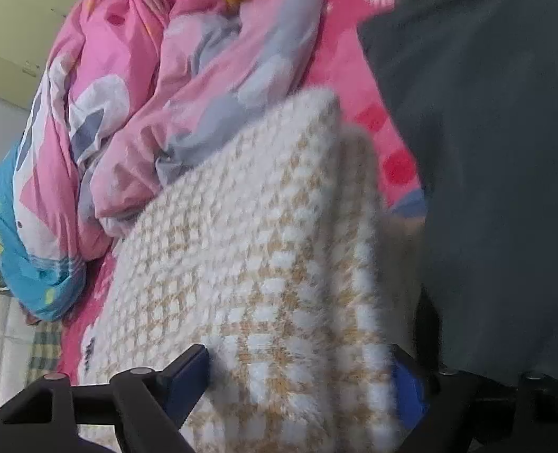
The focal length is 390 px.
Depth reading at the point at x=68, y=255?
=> Approx. 98.4 centimeters
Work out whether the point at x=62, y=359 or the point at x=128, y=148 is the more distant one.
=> The point at x=62, y=359
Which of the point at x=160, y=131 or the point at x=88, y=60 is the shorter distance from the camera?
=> The point at x=160, y=131
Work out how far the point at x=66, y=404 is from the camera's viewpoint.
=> Approx. 6.8 centimeters
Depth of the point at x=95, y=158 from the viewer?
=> Approx. 90.3 centimeters
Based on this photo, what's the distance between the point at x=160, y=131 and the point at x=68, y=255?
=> Approx. 58.7 centimeters
